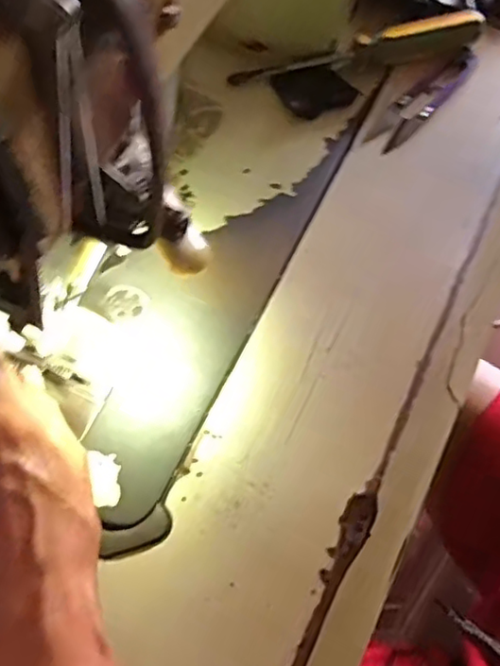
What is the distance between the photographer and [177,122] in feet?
1.39

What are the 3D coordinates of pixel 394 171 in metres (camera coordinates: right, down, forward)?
(0.090, -0.101, 0.411)

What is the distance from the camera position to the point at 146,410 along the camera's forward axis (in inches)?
13.10

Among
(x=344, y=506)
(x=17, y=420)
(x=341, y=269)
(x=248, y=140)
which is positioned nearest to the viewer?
(x=17, y=420)

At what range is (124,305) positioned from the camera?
35.6cm

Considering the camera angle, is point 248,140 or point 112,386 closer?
point 112,386

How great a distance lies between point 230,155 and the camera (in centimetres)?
41.2

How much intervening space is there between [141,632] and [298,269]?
0.21 meters

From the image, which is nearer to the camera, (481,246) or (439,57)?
(481,246)

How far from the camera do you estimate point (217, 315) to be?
35.6 centimetres

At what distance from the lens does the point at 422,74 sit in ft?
1.45

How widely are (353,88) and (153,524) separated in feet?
1.03

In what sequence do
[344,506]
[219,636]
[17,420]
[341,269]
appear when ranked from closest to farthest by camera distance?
[17,420], [219,636], [344,506], [341,269]

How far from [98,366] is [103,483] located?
0.07 meters

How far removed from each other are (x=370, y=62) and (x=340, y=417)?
250 millimetres

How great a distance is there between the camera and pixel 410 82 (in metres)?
0.44

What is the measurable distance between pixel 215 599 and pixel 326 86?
1.096 feet

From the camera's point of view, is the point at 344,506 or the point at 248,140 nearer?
the point at 344,506

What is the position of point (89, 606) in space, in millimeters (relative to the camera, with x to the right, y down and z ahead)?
(-66, 113, 247)

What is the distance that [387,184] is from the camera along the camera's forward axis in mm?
406

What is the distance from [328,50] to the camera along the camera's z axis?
1.450 feet

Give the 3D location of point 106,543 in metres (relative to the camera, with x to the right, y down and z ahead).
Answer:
(-0.070, 0.103, 0.296)
